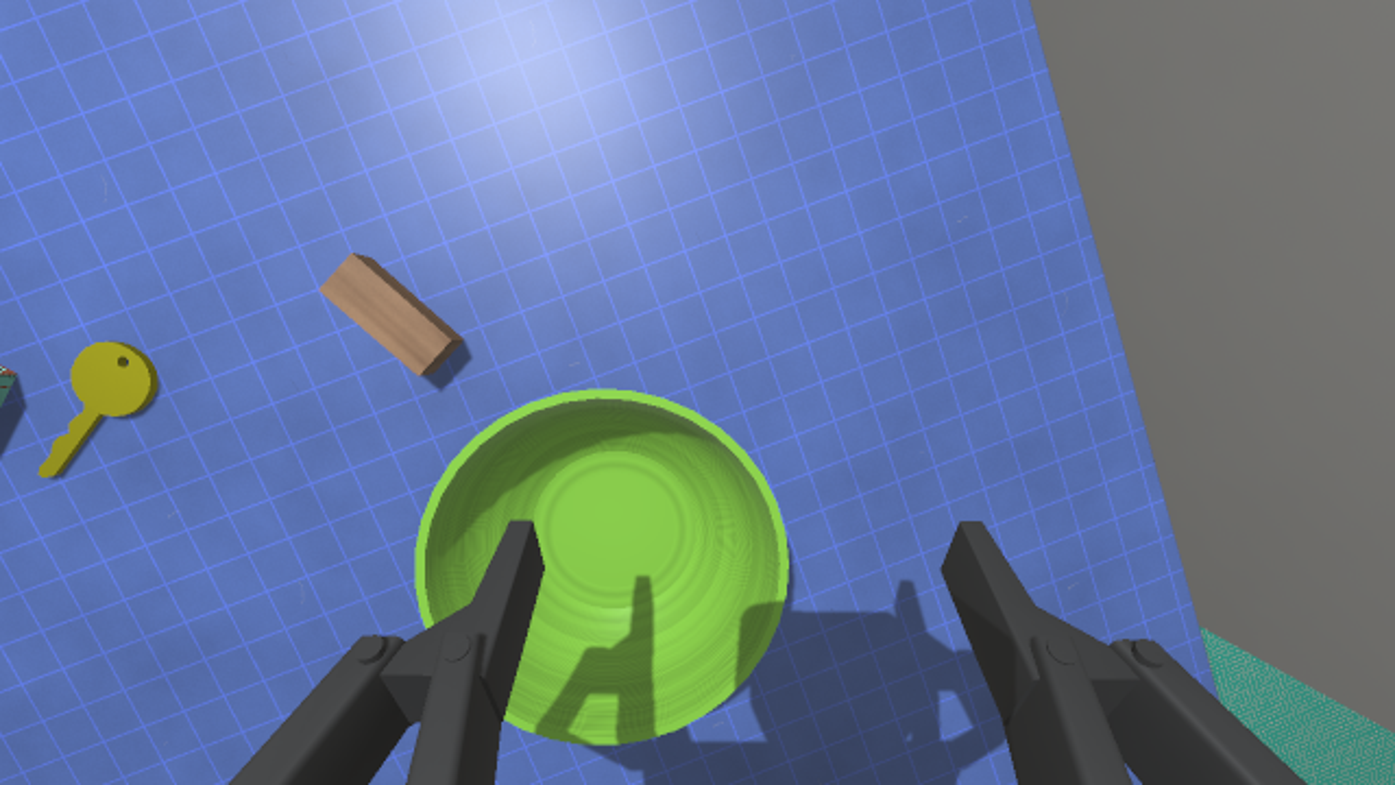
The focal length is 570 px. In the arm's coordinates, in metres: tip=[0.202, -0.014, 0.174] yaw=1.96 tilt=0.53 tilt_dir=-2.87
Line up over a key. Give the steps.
Key: at (103, 395)
Spot straight below the gripper: (713, 465)
Offset right in the image ≈ -0.220 m
Offset up in the image ≈ 0.024 m
Image right, in the arm's axes = (cos(yaw), sin(yaw)) = (cos(1.96), sin(1.96)) = (-0.379, 0.925)
Image up, in the arm's axes = (-sin(yaw), cos(yaw)) = (-0.925, -0.379)
Move = offset right * image right + offset up * image up = -0.220 * (-0.379, 0.925) + 0.024 * (-0.925, -0.379) = (0.061, -0.213) m
Goal = tip + move = (0.202, -0.014) + (0.061, -0.213) = (0.263, -0.227) m
Distance to move = sqrt(0.061^2 + (-0.213)^2) = 0.222 m
Lined up already (within 0.02 m)? 0.222 >= 0.02, so no
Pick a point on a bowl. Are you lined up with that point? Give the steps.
Bowl: at (617, 557)
Spot straight below the gripper: (713, 465)
Offset right in the image ≈ -0.036 m
Offset up in the image ≈ -0.040 m
Image right, in the arm's axes = (cos(yaw), sin(yaw)) = (cos(1.96), sin(1.96)) = (-0.379, 0.925)
Image up, in the arm's axes = (-sin(yaw), cos(yaw)) = (-0.925, -0.379)
Move = offset right * image right + offset up * image up = -0.036 * (-0.379, 0.925) + (-0.040) * (-0.925, -0.379) = (0.051, -0.018) m
Goal = tip + move = (0.202, -0.014) + (0.051, -0.018) = (0.253, -0.032) m
Distance to move = sqrt(0.051^2 + (-0.018)^2) = 0.054 m
Lined up (within 0.02 m)? 0.054 >= 0.02, so no
